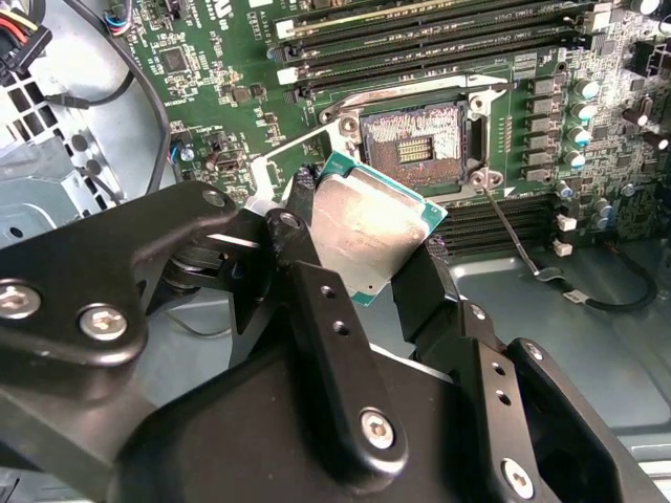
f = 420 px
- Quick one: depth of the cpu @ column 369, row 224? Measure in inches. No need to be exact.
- Its depth is about 6 inches.
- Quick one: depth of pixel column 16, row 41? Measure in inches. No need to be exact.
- Its depth is about 7 inches.
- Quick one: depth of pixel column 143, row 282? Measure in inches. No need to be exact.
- Its depth is about 3 inches.
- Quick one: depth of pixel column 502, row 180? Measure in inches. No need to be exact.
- Its depth is about 10 inches.
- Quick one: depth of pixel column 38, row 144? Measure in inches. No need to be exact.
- Its depth is about 7 inches.
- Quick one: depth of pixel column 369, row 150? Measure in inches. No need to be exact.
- Its depth is about 10 inches.
